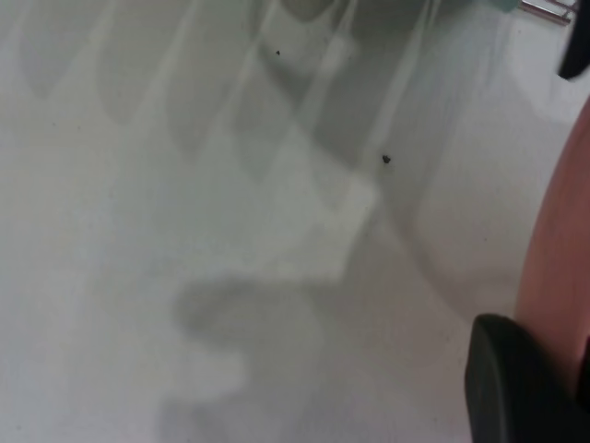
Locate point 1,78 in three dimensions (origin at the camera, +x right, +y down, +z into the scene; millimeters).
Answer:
(-153, -76, 291)

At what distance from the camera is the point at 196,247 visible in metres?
0.29

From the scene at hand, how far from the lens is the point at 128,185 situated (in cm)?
28.9

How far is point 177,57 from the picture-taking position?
0.30 m

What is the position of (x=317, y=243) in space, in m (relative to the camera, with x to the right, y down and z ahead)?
(0.008, 0.008, 0.294)

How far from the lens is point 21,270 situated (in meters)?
0.28

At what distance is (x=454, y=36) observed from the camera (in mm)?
314

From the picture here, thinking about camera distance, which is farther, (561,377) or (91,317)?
(91,317)

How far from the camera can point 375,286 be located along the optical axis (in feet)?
0.96

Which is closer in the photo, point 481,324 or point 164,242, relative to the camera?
point 481,324

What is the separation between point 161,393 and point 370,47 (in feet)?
0.69

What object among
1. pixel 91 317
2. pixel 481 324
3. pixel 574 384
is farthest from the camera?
pixel 91 317

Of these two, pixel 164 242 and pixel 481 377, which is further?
pixel 164 242

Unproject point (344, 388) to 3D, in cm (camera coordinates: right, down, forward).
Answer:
(2.2, 8.1, 28.6)

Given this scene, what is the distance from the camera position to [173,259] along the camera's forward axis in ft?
0.94

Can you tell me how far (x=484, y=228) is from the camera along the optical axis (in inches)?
11.91

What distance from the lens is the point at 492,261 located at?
30.1 cm

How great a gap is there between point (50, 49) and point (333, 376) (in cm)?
22.2

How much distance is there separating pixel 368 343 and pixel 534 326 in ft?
0.58

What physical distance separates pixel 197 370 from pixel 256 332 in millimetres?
34

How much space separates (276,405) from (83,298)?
0.356 ft

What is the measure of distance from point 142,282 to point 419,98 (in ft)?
0.58

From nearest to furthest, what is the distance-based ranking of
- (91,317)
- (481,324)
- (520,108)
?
(481,324) → (91,317) → (520,108)
